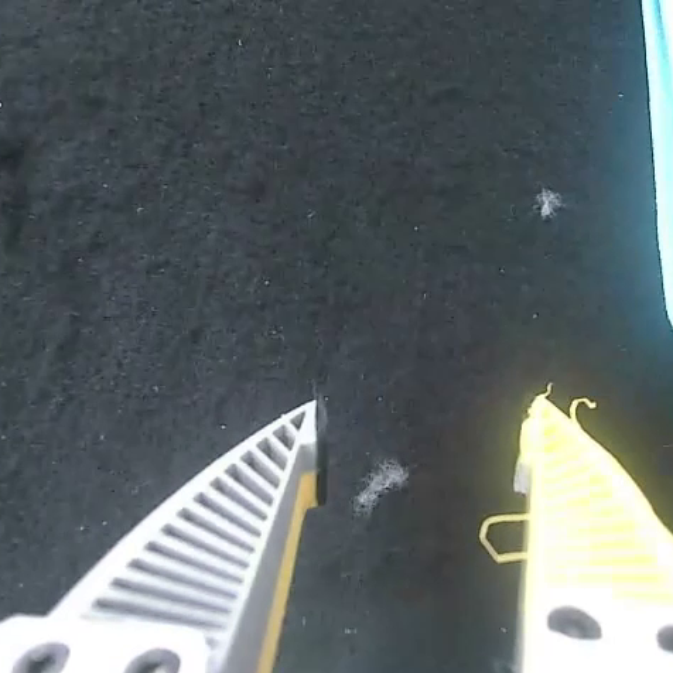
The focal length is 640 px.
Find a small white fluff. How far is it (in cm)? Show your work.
Location: (390, 477)
Endpoints: (355, 512), (402, 465)
Apparent size = √((402 - 355)² + (512 - 465)²) = 66 px
Actual size ≈ 1.9 cm
Distance = focal length × actual size / apparent size = 640 × 1.9 / 66 = 18.4 cm
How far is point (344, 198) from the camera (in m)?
0.227
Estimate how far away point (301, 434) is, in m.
0.119
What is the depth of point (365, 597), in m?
0.177
